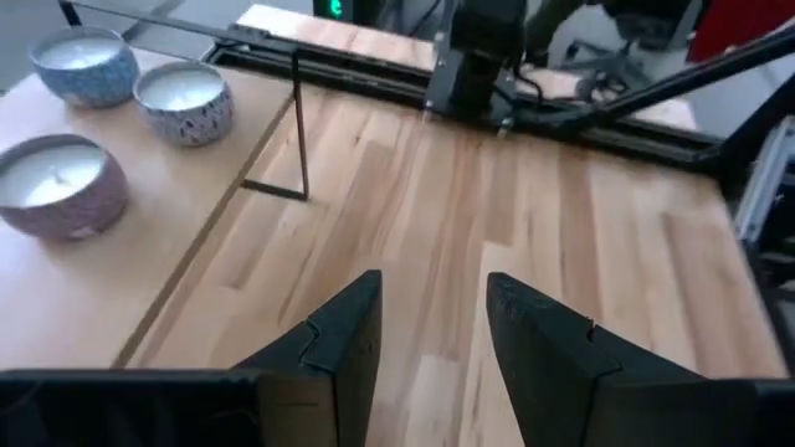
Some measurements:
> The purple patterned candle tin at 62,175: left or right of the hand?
Left.
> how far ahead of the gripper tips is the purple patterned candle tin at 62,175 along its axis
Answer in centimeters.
Approx. 12.5 centimeters.
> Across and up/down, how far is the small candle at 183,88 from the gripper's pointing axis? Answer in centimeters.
16.1 centimeters left, then 5.1 centimeters up.
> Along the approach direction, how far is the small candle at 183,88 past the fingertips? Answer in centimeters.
Approx. 19.5 centimeters.
